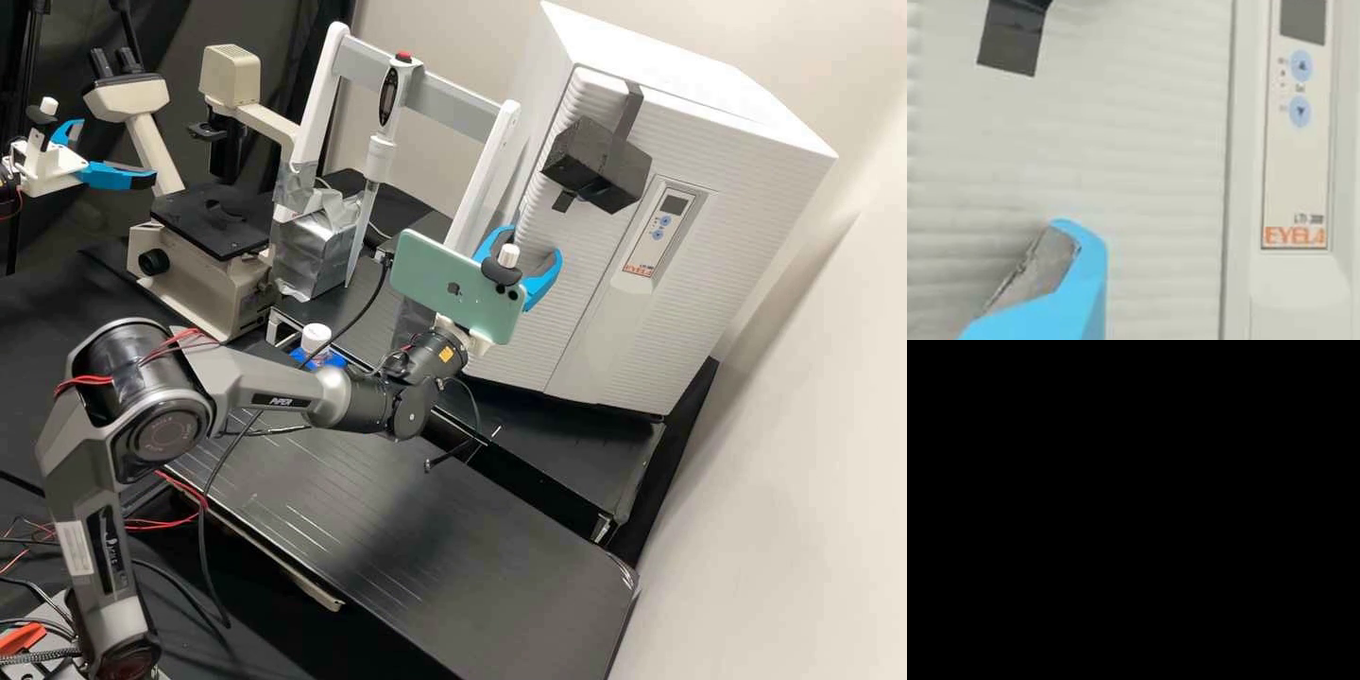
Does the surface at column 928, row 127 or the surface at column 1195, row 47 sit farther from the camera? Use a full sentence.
Of the two, the surface at column 928, row 127 and the surface at column 1195, row 47, the farther is the surface at column 1195, row 47.
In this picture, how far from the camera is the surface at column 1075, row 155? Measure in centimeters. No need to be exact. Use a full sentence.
The distance between the lens and the surface at column 1075, row 155 is 14 centimetres.
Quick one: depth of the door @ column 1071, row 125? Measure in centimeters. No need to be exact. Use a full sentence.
The door @ column 1071, row 125 has a depth from the camera of 14 centimetres.
